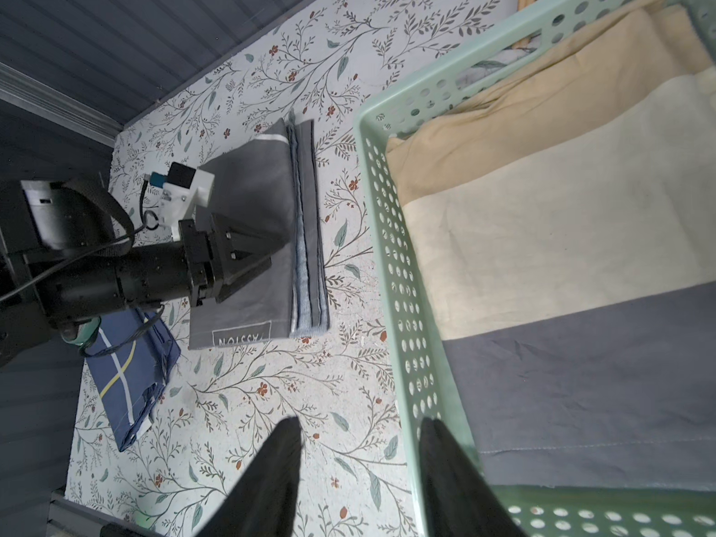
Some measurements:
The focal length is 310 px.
left/right distance from the fingertips to the grey cloth near (661, 391)
Options: right: 17.8 centimetres | left: 17.8 centimetres
right: 17.8 centimetres
Advance the TCP 4 centimetres along its approach direction: would it remain short of the grey cloth near (661, 391)?
Options: Yes | No
Yes
What distance is the pale mint-green perforated plastic basket near (701, 517) from the camera at?
Options: 8.9 centimetres | 17.6 centimetres
17.6 centimetres
In the camera's picture, would you move the gripper up or down to point at the pale mint-green perforated plastic basket near (701, 517)?
Options: up | down
down
